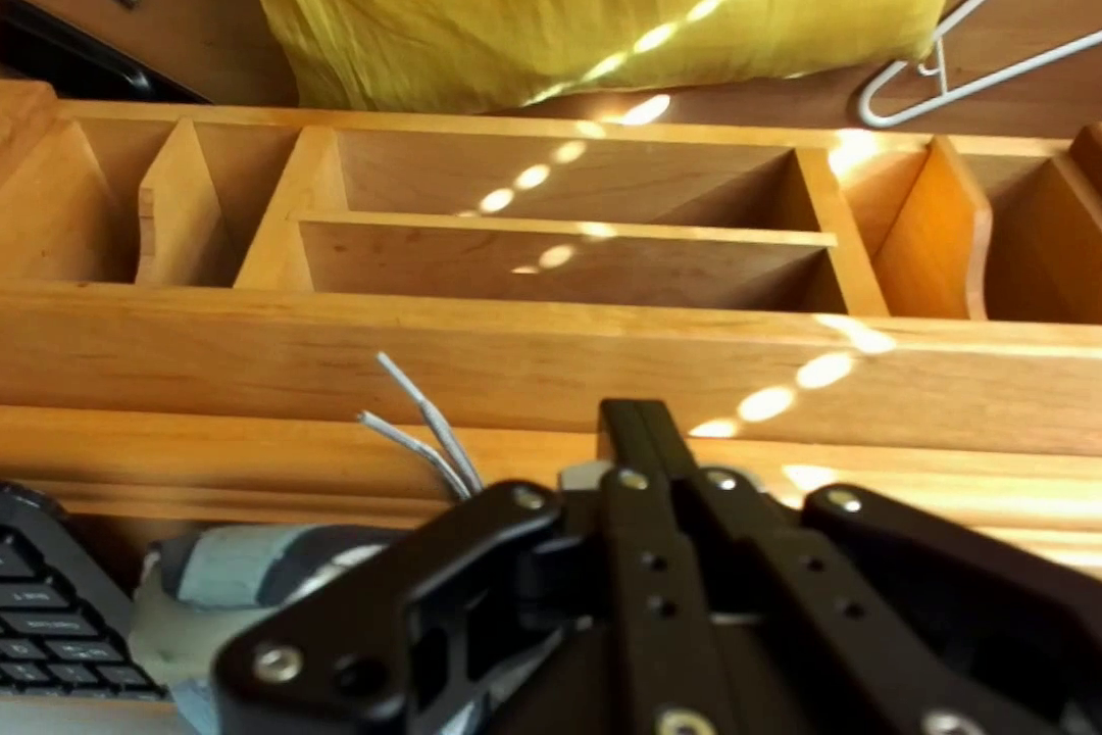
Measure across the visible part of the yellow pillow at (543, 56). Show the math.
Real size ≈ 39.5 cm
Edge pixels: (288, 56), (921, 56)
Size in the image = 921 − 288 = 633 px
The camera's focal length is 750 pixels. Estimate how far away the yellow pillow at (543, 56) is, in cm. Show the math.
Distance = focal length × real size / size in the image = 750 × 39.5 / 633 = 46.8 cm
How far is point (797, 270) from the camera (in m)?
0.37
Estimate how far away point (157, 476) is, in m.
0.23
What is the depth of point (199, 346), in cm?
24.3
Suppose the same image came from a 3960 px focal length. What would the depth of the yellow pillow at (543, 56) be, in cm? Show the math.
Distance = focal length × real size / size in the image = 3960 × 39.5 / 633 = 247.1 cm
